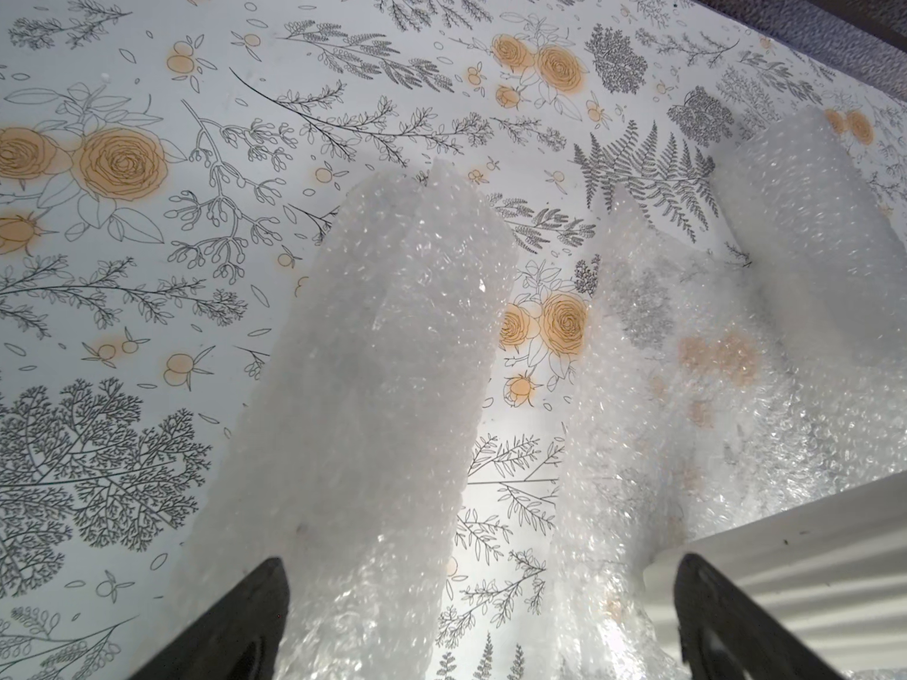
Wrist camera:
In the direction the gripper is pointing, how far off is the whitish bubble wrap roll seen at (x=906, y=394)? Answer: 149 mm
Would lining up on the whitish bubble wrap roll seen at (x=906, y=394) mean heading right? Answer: yes
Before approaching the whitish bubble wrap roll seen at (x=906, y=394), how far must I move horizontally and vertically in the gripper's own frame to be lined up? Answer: right: 273 mm; down: 49 mm
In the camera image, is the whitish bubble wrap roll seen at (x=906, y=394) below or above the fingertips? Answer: above
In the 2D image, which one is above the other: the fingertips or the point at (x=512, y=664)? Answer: the fingertips
